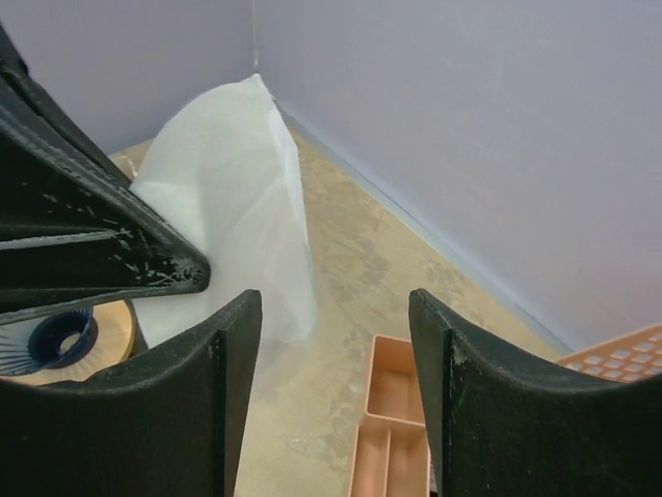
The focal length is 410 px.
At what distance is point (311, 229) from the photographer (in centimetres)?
61.2

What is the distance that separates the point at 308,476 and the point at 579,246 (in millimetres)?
403

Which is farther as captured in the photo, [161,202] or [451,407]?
[161,202]

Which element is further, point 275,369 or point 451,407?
point 275,369

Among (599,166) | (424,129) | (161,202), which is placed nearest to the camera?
(161,202)

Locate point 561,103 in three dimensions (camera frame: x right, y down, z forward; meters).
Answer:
(0.231, -0.156, 0.416)

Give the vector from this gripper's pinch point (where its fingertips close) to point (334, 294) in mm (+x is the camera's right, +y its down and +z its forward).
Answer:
(-3, 39, 402)

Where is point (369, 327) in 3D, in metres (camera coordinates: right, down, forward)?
(0.041, 0.096, 0.529)

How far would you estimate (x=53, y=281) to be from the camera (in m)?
0.122

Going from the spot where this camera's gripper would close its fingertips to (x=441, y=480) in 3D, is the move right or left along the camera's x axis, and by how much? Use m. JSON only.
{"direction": "right", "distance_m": 0.028}

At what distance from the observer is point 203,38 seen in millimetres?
685

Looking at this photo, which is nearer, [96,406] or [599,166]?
[96,406]

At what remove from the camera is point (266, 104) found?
12.6 centimetres

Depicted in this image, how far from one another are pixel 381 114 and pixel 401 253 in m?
0.211

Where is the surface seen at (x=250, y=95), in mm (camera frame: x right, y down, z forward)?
(-27, -48, 123)

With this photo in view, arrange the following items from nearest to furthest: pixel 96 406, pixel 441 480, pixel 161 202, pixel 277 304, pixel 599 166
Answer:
1. pixel 96 406
2. pixel 441 480
3. pixel 161 202
4. pixel 277 304
5. pixel 599 166

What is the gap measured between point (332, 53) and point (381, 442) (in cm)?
54.9

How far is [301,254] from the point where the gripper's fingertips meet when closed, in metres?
0.020

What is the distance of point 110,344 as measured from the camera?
0.381 metres

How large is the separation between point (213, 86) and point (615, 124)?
654 mm

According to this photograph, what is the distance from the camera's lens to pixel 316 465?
1.404ft

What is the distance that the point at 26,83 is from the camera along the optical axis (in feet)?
0.362

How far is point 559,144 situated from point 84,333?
0.514 m

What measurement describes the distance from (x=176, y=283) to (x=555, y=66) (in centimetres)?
42.9

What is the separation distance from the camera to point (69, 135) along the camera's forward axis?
117 mm

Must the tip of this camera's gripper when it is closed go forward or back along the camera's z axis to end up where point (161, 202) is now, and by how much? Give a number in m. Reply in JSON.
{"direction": "back", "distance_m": 0.022}

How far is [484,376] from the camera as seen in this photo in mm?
73
